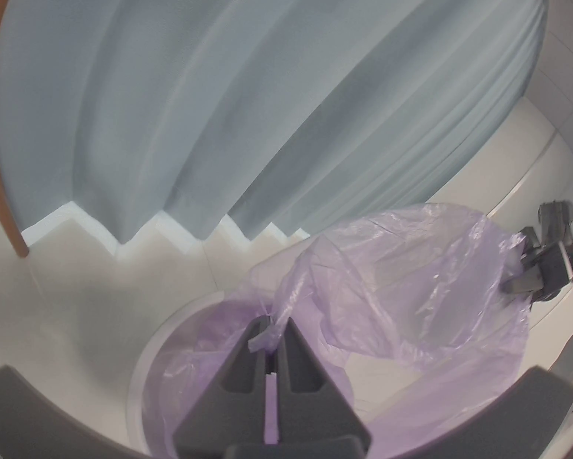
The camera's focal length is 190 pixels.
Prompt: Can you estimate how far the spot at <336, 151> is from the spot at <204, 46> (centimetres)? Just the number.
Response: 34.2

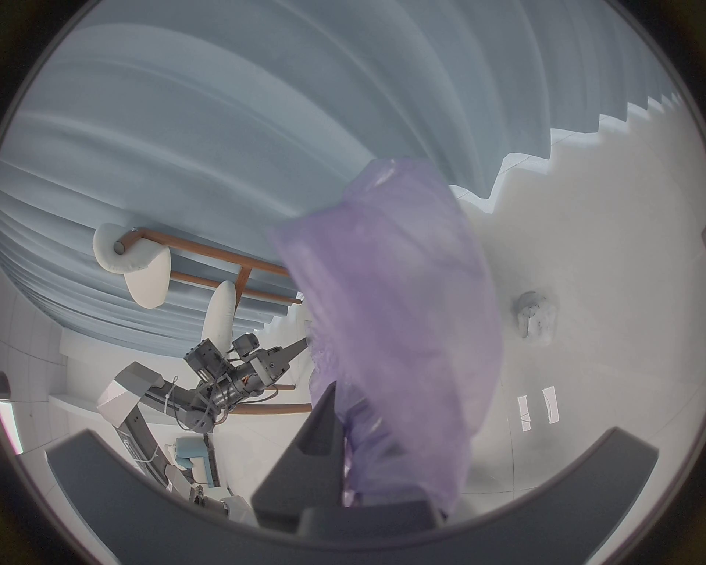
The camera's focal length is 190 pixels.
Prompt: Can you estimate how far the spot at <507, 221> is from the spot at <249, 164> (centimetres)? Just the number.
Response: 58.2

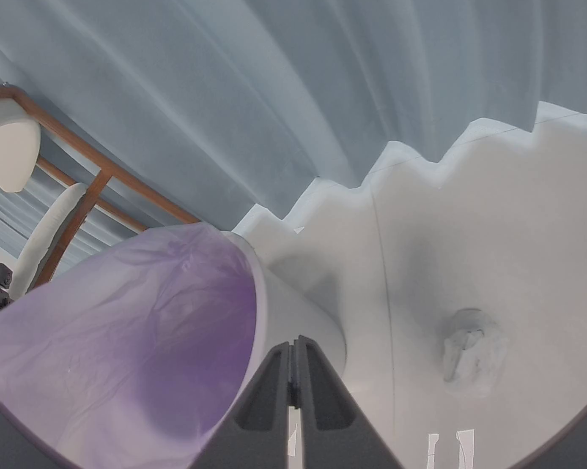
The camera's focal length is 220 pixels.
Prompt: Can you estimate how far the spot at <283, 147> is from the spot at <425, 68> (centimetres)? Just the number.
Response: 29.3

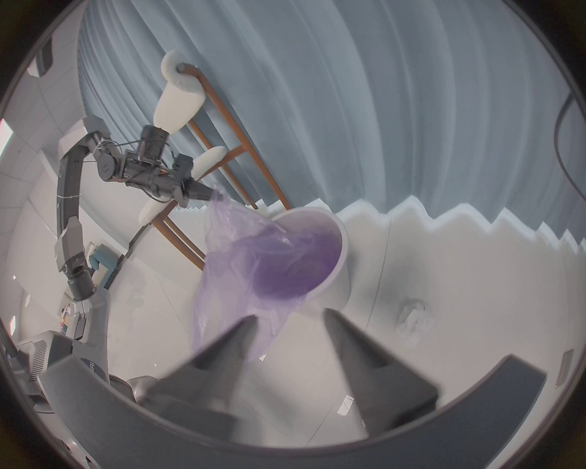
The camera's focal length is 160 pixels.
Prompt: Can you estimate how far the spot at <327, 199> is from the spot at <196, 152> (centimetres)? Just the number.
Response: 70.2

